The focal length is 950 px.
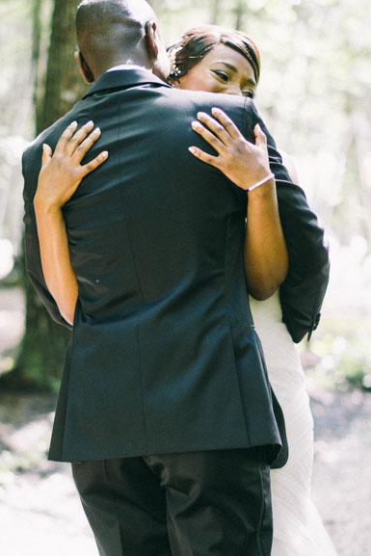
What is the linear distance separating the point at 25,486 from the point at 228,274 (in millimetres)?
5060

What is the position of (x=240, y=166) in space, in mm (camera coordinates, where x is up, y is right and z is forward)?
(263, 130, 2312)

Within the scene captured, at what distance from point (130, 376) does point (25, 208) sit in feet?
1.95

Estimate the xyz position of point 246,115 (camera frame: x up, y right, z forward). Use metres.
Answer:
(0.40, 0.15, 2.40)

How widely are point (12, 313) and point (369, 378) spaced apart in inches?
293

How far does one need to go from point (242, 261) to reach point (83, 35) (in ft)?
2.44

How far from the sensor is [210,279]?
235 centimetres

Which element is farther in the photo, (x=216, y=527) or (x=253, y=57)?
(x=253, y=57)

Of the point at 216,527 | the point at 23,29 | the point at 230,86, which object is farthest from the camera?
the point at 23,29

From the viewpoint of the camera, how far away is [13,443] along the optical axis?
7.77 meters

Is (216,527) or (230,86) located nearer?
(216,527)

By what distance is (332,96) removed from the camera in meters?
15.5

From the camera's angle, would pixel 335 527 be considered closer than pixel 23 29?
Yes

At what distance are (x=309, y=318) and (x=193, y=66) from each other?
791mm

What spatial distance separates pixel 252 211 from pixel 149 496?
0.77 meters

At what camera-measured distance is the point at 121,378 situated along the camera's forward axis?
2.34m

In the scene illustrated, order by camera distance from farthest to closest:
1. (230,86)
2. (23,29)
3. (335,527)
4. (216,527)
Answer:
(23,29) > (335,527) > (230,86) > (216,527)

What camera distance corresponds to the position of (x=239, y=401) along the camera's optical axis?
7.49ft

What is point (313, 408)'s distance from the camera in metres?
9.99

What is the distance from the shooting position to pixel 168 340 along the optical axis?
7.57 feet

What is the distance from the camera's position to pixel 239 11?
1032cm

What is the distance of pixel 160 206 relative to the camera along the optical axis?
2327 millimetres

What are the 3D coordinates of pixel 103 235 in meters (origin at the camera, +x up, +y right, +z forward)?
(0.10, -0.20, 2.39)
